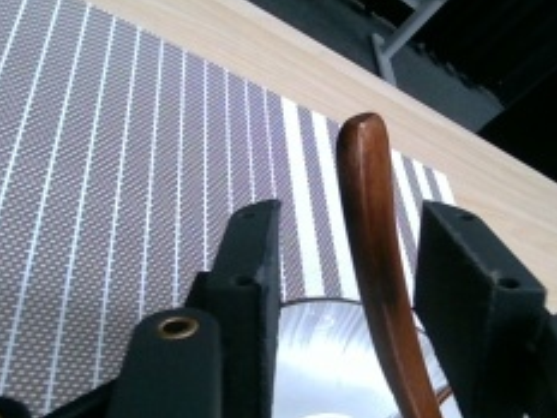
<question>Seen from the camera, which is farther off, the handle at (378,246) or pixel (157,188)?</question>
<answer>pixel (157,188)</answer>
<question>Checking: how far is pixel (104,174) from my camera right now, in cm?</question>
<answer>20.9 centimeters</answer>
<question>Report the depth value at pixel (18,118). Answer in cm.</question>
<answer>20.0 centimeters</answer>
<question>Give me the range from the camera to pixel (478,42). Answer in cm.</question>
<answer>244.9 centimeters</answer>
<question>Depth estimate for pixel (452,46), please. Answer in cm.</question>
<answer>247.2 centimeters</answer>
